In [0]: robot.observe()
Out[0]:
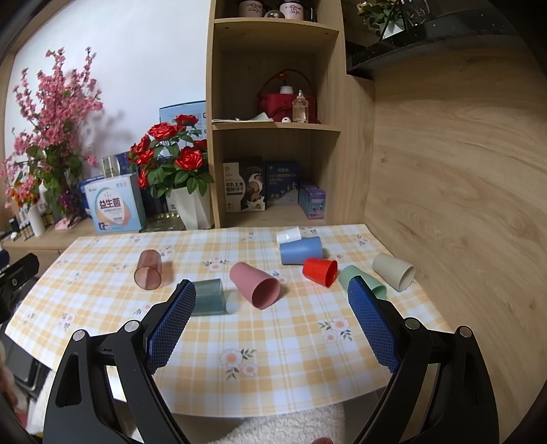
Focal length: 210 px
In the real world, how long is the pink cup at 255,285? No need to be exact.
about 12 centimetres
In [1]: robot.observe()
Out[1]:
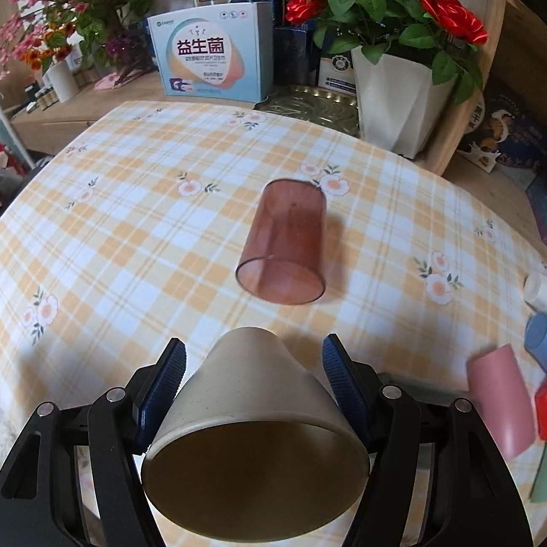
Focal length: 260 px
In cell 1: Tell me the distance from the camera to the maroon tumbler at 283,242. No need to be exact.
about 18 centimetres
